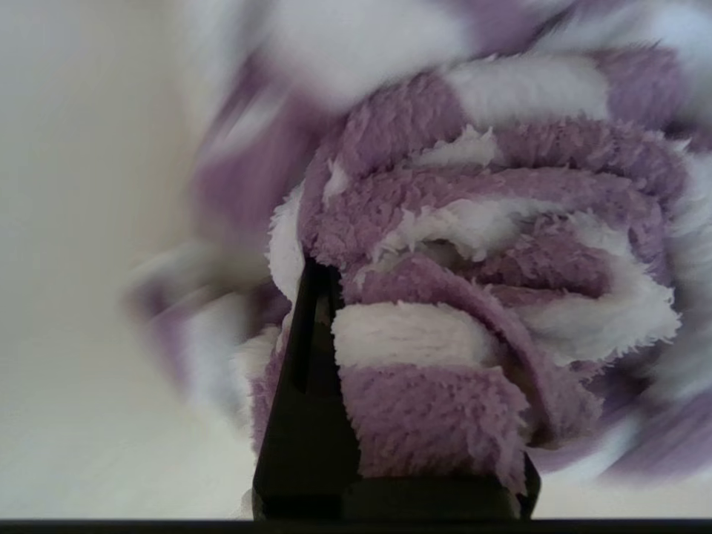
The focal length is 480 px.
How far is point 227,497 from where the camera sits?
17.5 cm

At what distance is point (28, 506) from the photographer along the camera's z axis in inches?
6.62

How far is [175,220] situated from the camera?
0.152 m

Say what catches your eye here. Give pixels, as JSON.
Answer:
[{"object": "towel", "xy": [473, 244]}]

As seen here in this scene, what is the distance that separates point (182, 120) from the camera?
145 millimetres
